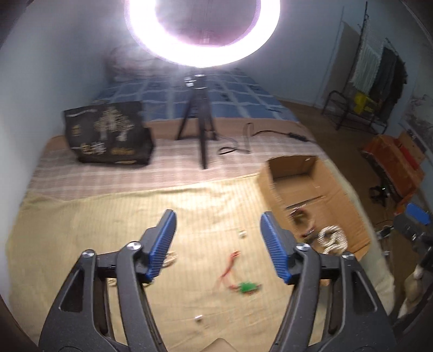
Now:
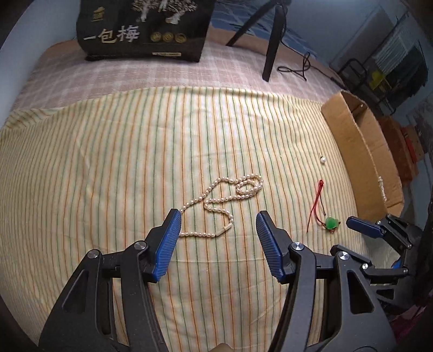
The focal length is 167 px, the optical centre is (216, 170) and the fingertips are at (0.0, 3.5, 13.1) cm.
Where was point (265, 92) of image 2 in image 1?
[193, 184]
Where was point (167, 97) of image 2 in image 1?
[121, 200]
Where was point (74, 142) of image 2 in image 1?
[72, 226]
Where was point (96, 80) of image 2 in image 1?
[83, 183]
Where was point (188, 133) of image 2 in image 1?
[131, 226]
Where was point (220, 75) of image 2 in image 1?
[160, 176]
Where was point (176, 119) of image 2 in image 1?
[124, 217]
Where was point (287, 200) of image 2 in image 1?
[196, 269]
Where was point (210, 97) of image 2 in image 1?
[148, 198]
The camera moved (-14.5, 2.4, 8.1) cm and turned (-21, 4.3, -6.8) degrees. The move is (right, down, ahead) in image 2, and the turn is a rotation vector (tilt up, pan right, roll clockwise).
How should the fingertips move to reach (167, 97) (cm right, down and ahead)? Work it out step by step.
Same point in image 1: (121, 200)
Lens distortion: too large to triangulate
Depth ≈ 19.0 cm
Right of the camera ≈ -6.2 cm
Down from the camera ≈ -9.3 cm
Offset = (right, down, depth) − fingertips = (-6.2, -9.3, 19.0) − (0.0, 3.5, 13.1) = (-6.2, -12.8, 5.9) cm
Between the fingers? no
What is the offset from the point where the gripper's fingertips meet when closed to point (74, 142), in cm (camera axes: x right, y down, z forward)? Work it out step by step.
Same point in image 1: (72, 226)
Lens distortion: too large to triangulate
Depth ≈ 13.7 cm
Right of the camera ≈ -16.2 cm
Down from the camera ≈ -3.3 cm
Offset = (right, down, depth) − fingertips = (-16.2, -3.3, 13.7) − (0.0, 3.5, 13.1) = (-16.2, -6.8, 0.6) cm
Between the fingers? no
